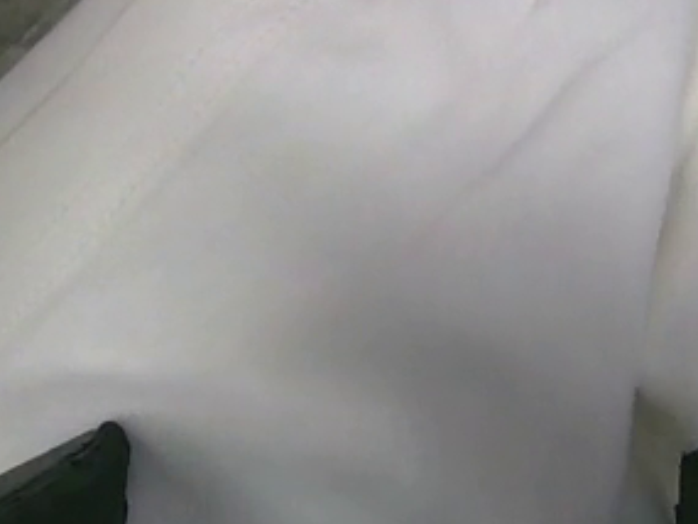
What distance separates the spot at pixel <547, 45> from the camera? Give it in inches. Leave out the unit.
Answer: 5.9
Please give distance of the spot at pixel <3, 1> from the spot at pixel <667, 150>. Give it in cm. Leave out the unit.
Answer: 10.7
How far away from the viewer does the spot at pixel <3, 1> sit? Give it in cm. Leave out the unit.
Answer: 16.1
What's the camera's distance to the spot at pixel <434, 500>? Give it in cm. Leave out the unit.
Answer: 14.4
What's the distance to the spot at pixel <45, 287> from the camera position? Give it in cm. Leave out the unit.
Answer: 15.2
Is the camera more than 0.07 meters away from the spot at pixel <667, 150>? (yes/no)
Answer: Yes
